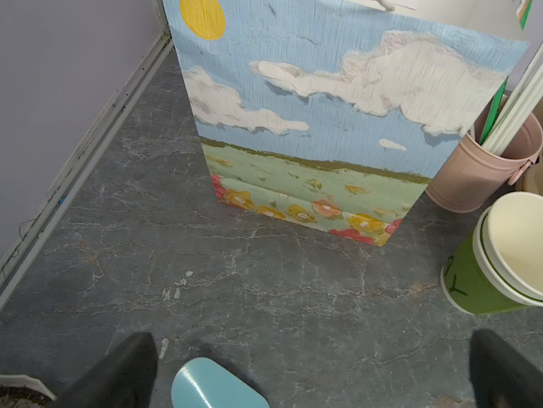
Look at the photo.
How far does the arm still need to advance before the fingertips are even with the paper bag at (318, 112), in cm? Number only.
16.4
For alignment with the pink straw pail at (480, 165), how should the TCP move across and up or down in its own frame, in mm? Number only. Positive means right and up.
[+193, -63]
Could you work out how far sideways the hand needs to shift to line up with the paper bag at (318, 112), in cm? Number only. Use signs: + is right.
+1.2
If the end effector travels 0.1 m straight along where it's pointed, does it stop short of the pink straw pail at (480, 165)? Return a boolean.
True
